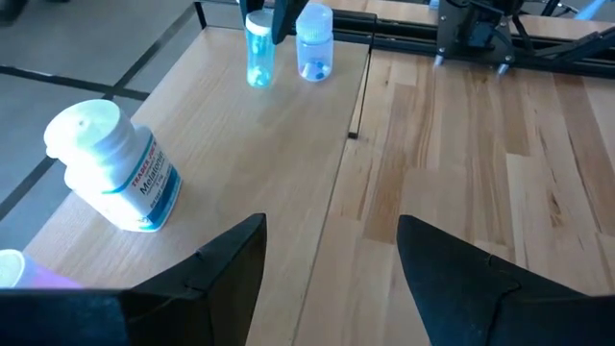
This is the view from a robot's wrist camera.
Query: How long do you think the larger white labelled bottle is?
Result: 0.087 m.
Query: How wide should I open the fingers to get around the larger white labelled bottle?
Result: 0.055 m.
